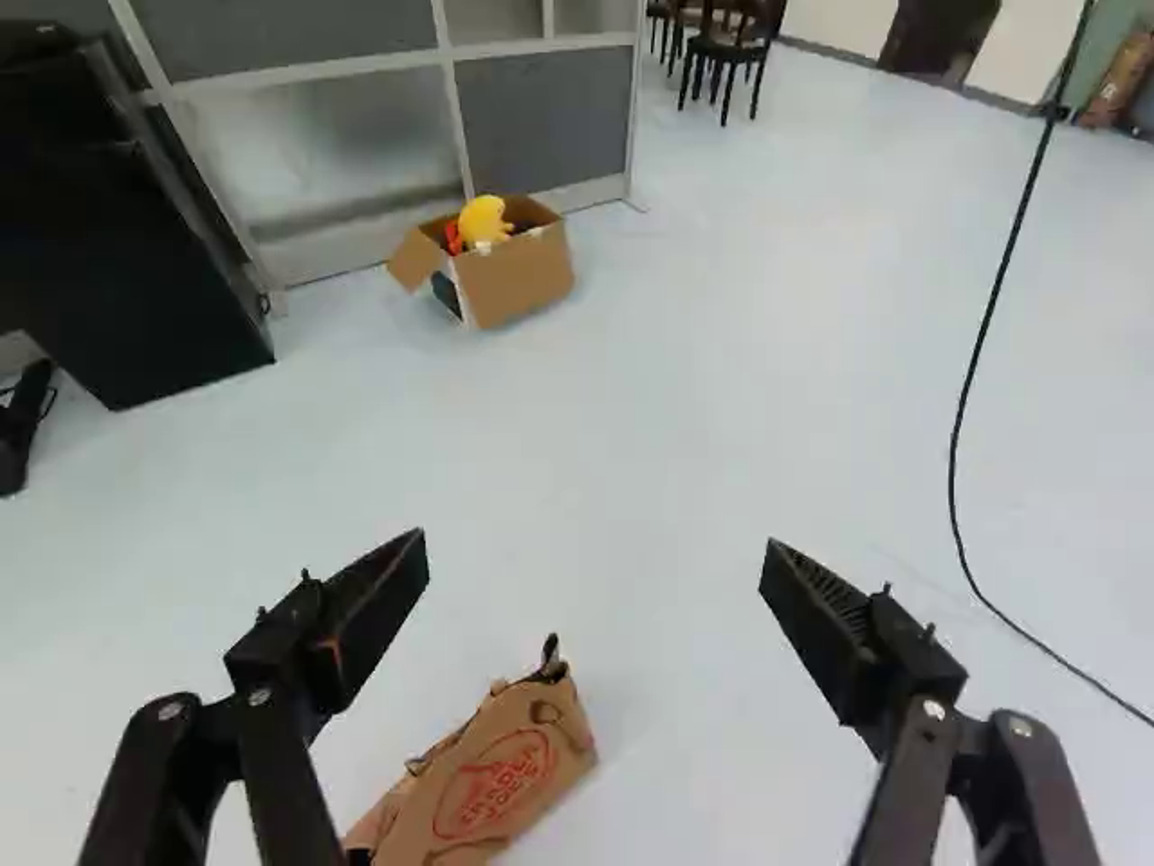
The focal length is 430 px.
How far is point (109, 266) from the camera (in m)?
1.149
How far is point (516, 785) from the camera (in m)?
0.663
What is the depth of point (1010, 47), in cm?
382.1
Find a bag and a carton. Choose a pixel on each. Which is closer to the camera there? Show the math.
Bag: pixel (478, 789), depth ≈ 60.9 cm
Carton: pixel (523, 275), depth ≈ 159.7 cm
Comparison: 60.9 < 159.7
Answer: bag
